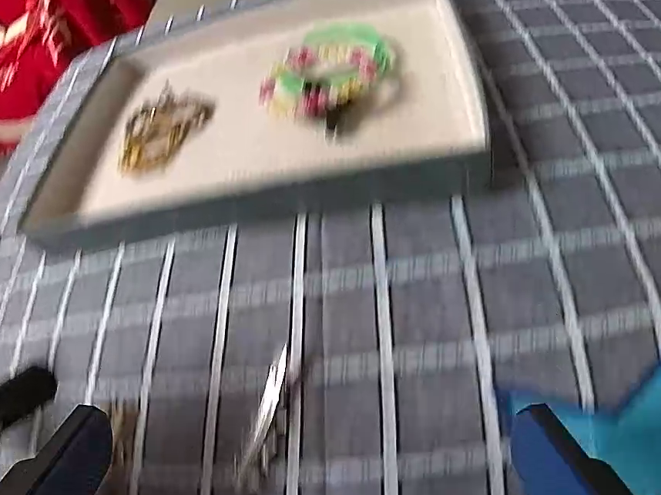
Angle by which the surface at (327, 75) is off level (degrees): 4 degrees
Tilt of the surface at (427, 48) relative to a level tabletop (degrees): 1 degree
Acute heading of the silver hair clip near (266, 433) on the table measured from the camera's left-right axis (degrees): 71 degrees
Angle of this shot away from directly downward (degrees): 38 degrees
